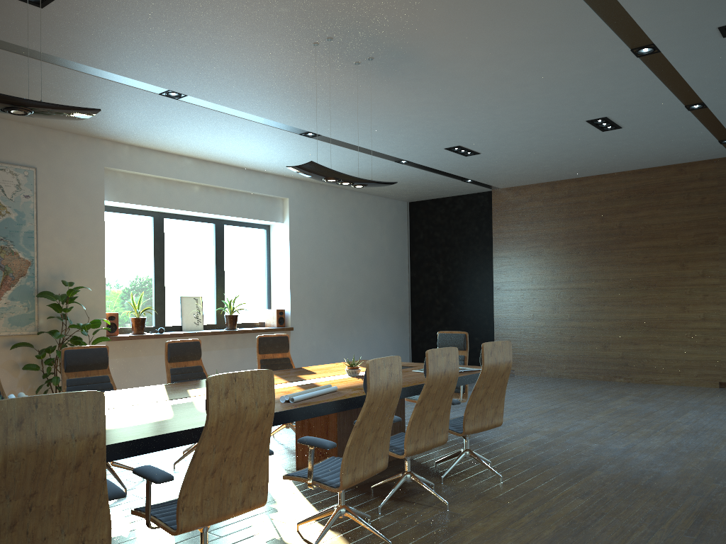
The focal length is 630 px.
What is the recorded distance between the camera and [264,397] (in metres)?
3.07

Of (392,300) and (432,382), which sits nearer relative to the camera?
(432,382)

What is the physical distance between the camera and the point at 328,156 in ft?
31.6

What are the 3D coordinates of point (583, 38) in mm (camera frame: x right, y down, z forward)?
(1910, -2279, 5449)

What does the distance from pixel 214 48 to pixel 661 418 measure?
6481 millimetres

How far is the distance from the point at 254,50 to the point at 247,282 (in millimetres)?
5881

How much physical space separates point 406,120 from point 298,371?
360cm

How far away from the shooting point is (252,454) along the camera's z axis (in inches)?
123

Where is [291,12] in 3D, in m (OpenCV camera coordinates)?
(-0.56, -2.25, 4.88)

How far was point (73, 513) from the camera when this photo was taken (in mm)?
2420

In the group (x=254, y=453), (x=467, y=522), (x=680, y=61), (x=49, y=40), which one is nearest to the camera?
(x=254, y=453)

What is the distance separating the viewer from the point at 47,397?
2268mm

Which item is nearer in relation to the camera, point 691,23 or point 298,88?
point 691,23

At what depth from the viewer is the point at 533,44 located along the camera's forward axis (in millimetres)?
5566

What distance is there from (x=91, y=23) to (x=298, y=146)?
4147mm

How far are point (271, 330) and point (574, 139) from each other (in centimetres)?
563

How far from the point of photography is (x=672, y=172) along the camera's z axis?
34.6 feet

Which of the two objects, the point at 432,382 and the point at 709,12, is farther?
the point at 709,12

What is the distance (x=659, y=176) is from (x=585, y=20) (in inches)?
255

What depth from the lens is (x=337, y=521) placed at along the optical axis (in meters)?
4.15

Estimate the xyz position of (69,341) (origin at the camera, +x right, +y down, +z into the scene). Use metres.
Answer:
(-3.77, 0.52, 8.06)

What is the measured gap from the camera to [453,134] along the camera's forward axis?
850 centimetres

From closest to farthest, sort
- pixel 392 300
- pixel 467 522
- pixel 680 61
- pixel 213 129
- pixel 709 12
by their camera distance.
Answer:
pixel 467 522
pixel 709 12
pixel 680 61
pixel 213 129
pixel 392 300
